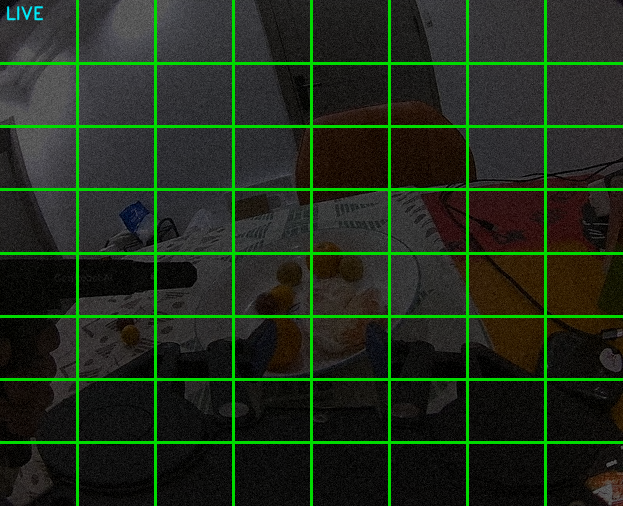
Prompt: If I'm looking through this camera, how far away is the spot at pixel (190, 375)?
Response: Approximately 8.3 cm

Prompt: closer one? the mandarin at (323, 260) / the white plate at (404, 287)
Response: The white plate

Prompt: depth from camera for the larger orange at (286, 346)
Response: Approximately 20.2 cm

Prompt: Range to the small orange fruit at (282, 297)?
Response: Approximately 27.2 cm

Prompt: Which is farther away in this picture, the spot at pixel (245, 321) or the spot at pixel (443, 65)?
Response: The spot at pixel (443, 65)

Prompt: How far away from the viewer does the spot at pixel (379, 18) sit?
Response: Approximately 120.2 cm

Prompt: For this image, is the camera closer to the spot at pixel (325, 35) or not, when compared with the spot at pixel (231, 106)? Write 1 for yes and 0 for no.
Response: 1

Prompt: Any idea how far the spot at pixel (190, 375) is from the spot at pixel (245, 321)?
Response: Approximately 19.4 cm

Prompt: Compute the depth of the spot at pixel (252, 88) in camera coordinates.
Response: Approximately 144.5 cm

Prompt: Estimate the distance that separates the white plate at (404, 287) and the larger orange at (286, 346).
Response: Approximately 10.2 cm

